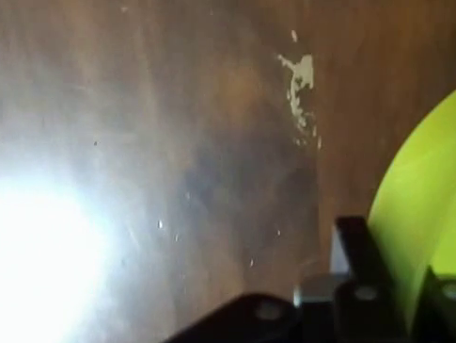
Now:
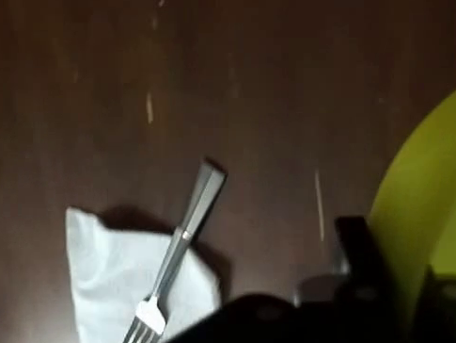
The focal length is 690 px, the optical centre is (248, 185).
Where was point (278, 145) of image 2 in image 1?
out of view
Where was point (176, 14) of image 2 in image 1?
out of view
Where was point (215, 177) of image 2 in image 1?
out of view
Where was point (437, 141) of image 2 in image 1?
moved
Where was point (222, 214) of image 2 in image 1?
out of view
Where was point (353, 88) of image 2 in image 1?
out of view
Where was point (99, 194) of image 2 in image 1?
out of view
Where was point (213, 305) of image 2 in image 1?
out of view
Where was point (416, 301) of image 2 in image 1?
on the gripper
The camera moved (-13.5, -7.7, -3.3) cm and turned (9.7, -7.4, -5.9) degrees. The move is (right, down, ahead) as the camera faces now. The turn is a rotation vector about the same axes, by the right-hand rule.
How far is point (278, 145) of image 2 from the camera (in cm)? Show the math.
Match in image 1: out of view, so can't triangulate
Estimated depth ≈ 42.2 cm
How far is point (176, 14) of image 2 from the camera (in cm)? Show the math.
Match in image 1: out of view, so can't triangulate
Estimated depth ≈ 42.3 cm
